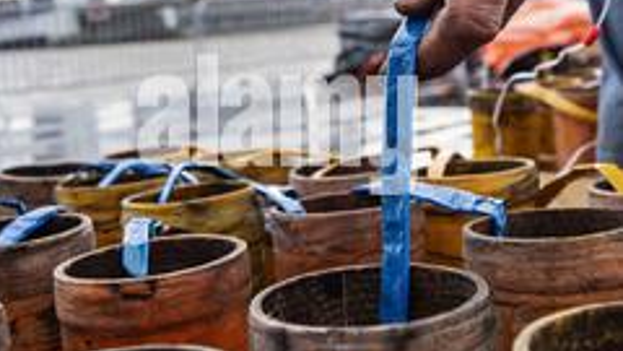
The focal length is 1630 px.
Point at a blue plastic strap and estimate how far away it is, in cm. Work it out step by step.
Pixel: (398, 170)
Endpoints: (393, 323), (408, 19)
Size in pixels = √((408 − 393)² + (323 − 19)²) = 304 px
Actual size ≈ 11.5 cm
Distance = focal length × actual size ÷ size in pixels = 1630 × 11.5 ÷ 304 = 61.7 cm
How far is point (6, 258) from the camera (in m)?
0.71
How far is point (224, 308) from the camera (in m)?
0.65
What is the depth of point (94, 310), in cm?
62.9
